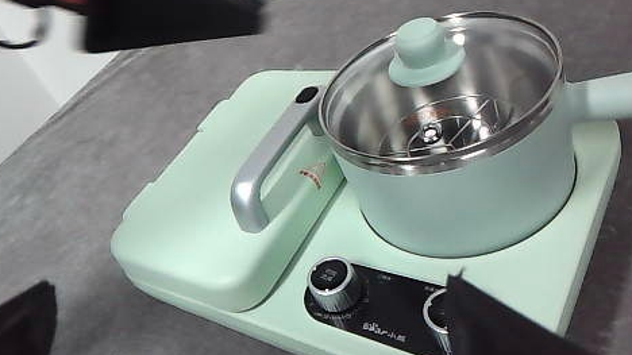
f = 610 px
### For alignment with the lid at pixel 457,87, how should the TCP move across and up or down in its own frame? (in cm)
Right 13.7 cm, then down 3.3 cm

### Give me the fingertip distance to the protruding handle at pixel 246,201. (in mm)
Roughly 325 mm

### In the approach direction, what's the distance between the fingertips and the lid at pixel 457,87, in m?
Roughly 0.289 m

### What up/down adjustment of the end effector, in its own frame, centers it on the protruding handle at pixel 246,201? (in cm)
Down 12.3 cm

